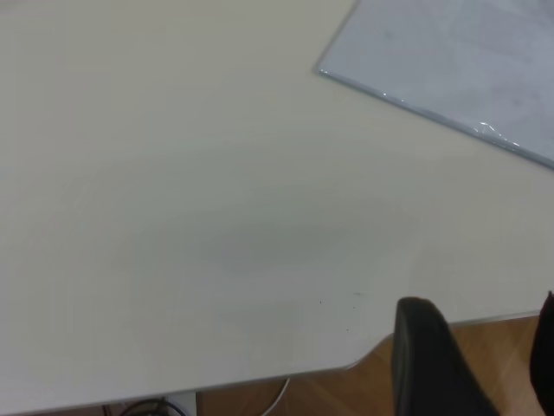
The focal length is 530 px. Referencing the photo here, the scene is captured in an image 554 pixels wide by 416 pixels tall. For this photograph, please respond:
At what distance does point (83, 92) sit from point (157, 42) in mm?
100

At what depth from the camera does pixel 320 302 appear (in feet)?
1.551

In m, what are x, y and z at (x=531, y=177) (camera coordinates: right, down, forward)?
(0.244, -0.036, 0.524)

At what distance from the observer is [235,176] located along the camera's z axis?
1.732 ft

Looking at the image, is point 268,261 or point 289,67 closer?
point 268,261

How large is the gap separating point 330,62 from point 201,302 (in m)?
0.297

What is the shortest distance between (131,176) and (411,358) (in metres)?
0.471

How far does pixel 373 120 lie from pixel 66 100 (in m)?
0.326

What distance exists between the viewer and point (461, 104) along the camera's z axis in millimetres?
559

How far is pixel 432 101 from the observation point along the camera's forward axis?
0.562 m

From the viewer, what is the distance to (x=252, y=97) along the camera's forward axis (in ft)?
1.865

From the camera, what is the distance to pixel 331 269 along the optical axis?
48.6 cm

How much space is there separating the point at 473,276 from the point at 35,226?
1.342 ft

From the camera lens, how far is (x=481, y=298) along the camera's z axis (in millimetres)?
474

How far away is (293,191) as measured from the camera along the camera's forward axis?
0.520 m

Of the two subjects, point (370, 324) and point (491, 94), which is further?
point (491, 94)

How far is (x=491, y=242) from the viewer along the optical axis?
0.496 meters

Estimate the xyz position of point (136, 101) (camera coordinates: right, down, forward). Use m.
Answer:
(-0.156, -0.120, 0.567)

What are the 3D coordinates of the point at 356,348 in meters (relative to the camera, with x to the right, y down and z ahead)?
(0.063, 0.115, 0.456)

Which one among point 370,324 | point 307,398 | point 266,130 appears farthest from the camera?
point 307,398

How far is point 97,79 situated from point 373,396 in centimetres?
117.9

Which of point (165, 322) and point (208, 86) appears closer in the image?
point (165, 322)

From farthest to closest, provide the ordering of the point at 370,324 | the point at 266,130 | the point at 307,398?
1. the point at 307,398
2. the point at 266,130
3. the point at 370,324
